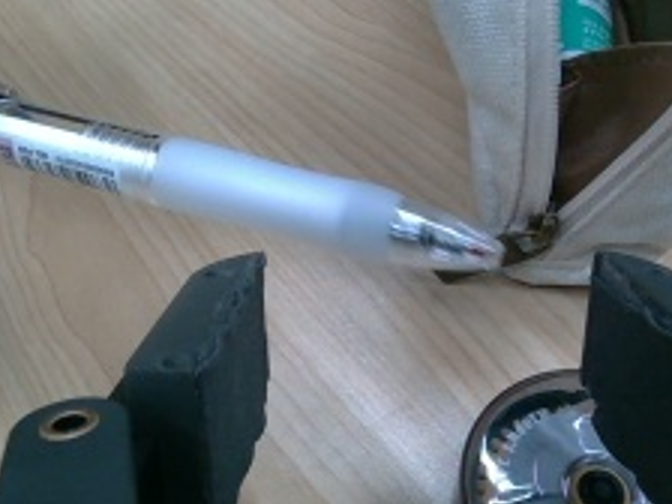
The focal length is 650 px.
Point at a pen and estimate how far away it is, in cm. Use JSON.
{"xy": [205, 181], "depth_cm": 10.0}
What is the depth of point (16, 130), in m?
0.108
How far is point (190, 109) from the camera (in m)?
0.212
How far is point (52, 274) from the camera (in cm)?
16.5
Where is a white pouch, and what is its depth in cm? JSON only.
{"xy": [616, 136], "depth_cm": 12.7}
